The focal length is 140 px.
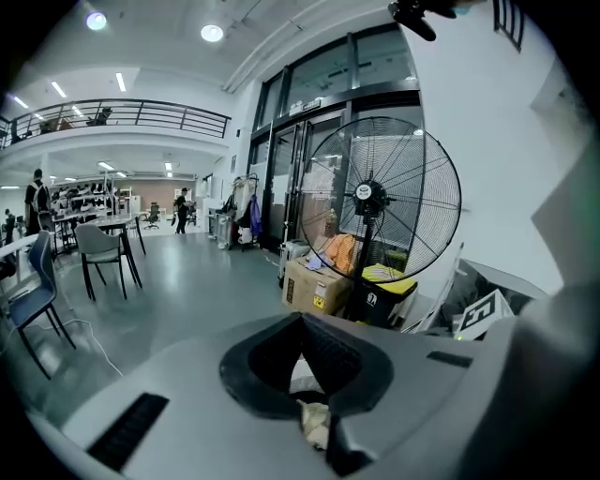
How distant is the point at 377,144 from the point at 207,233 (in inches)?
170.80

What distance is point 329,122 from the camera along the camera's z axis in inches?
66.76

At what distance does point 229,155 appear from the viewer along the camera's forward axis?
3.334 m

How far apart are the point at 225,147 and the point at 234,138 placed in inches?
22.72

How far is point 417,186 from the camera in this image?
3.624 feet

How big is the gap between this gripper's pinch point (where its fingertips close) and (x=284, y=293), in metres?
1.274

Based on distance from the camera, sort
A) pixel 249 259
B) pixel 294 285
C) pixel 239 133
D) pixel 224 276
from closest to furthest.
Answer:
pixel 294 285, pixel 224 276, pixel 249 259, pixel 239 133

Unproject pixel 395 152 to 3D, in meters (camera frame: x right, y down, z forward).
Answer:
(1.057, -0.981, 1.195)

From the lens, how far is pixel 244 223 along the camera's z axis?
8.752 ft

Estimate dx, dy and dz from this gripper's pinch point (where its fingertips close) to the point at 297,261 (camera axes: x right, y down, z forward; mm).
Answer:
(-5, 115, 1186)

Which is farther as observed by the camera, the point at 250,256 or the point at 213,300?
the point at 250,256

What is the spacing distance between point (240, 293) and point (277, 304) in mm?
426

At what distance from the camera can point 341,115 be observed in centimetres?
149.6

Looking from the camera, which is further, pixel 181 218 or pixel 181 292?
pixel 181 218

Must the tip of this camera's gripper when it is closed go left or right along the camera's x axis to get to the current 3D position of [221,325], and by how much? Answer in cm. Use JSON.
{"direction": "left", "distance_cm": 62.4}

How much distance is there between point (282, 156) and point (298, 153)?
0.462 meters

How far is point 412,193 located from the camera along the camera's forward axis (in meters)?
1.152

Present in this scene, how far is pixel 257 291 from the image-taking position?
4.995 feet

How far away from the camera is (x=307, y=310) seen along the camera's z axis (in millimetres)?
1120

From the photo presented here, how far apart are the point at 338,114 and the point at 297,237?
1.962 meters

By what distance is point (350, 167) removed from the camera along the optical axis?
1.549m

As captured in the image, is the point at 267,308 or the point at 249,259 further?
the point at 249,259

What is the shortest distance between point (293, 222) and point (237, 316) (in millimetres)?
1629

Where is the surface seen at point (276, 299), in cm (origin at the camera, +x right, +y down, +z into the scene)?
(-22.2, 59.7, 142.1)

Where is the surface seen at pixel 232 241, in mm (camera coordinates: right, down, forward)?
(-1316, -31, 2751)

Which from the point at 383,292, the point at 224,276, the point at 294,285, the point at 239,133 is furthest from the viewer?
the point at 239,133

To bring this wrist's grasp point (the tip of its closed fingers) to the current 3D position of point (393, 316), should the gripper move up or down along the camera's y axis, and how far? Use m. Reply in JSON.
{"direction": "down", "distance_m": 0.563}
